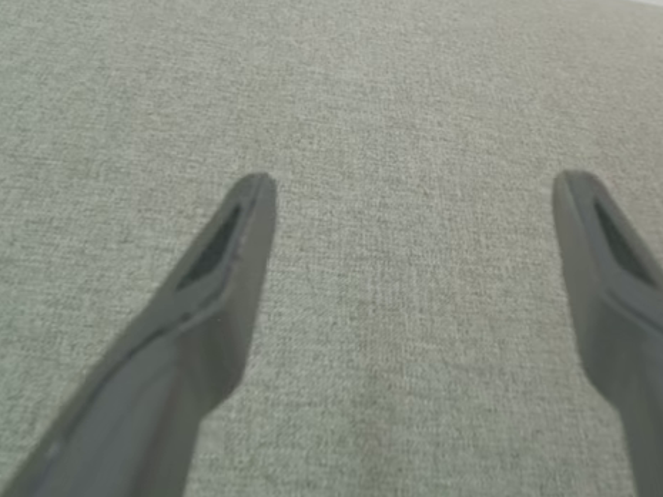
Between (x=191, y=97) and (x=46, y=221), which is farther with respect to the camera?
(x=191, y=97)

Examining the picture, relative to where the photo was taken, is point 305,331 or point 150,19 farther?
point 150,19

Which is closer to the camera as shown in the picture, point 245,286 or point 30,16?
point 245,286

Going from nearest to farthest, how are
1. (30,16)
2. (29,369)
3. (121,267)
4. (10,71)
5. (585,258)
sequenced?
(585,258) → (29,369) → (121,267) → (10,71) → (30,16)

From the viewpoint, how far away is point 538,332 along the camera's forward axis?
20.0 centimetres

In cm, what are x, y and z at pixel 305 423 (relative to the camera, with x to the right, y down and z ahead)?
(-0.6, 4.3, 17.5)

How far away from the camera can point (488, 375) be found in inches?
7.43

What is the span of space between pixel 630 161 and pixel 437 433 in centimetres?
15.1

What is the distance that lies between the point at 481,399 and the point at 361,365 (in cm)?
3.3

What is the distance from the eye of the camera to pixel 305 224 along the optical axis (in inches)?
8.41

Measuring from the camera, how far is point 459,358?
19.1 cm

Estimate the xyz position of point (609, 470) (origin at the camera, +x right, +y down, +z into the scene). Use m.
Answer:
(0.072, 0.058, 0.177)

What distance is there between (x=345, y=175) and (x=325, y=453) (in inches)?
3.73

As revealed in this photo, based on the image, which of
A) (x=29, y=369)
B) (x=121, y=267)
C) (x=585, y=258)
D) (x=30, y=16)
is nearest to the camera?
(x=585, y=258)

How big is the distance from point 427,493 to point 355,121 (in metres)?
0.134

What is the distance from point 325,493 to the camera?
165 mm

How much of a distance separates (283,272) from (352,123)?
7.5 centimetres

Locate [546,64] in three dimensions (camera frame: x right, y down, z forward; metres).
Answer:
(0.102, -0.087, 0.310)

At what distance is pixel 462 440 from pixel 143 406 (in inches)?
4.70

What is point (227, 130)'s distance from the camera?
0.238 m

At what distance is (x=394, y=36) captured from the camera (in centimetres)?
30.4

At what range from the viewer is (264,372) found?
7.11 inches

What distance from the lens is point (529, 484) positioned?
172mm
